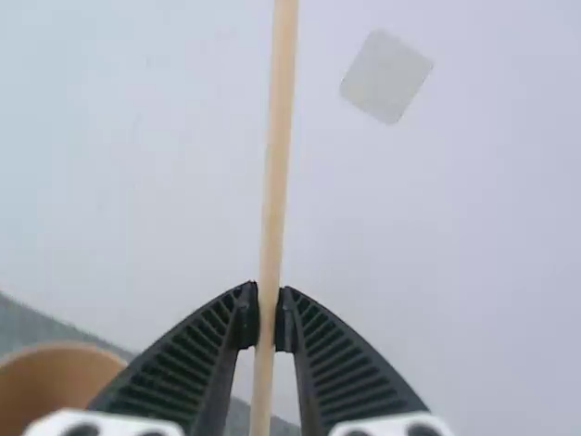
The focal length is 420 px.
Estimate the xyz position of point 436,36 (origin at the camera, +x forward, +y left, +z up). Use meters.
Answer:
(0.336, -0.116, 0.144)

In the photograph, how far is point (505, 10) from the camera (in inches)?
12.96

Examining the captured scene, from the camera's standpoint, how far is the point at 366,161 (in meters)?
0.365

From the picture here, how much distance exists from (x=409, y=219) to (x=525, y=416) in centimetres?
23.7

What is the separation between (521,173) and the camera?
353 mm

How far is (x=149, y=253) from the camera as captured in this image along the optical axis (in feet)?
1.365

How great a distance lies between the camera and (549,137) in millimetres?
344

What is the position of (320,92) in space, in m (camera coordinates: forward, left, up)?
(0.354, -0.025, 0.105)

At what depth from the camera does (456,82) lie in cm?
34.6

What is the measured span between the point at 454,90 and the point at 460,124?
2.8 centimetres

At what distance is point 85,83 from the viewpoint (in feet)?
1.220

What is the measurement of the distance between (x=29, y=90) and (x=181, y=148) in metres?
0.149

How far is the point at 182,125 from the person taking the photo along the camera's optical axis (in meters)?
0.372

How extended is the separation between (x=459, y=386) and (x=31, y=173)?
464 millimetres

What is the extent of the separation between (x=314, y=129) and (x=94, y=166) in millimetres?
209

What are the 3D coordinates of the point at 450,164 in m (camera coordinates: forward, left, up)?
(0.358, -0.135, 0.045)

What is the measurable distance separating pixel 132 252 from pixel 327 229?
0.640 feet

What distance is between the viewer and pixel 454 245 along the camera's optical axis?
1.216 ft
